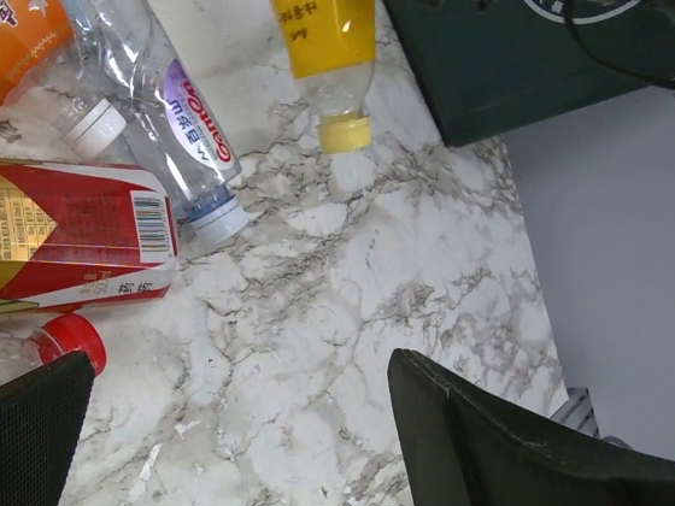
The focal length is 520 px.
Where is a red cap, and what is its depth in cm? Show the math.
Location: (69, 334)
Opposite edges: (34, 333), (106, 349)
Size in the image = √((106 - 34)² + (349 - 333)²) = 74 px
Physical size ≈ 3.1 cm
Distance = focal length · physical size / size in the image = 520 · 3.1 / 74 = 21.8 cm
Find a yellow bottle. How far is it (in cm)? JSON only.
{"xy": [328, 27], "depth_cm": 27.1}
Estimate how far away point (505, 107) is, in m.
0.54
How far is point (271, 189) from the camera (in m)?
0.39
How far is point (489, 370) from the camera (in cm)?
58.3
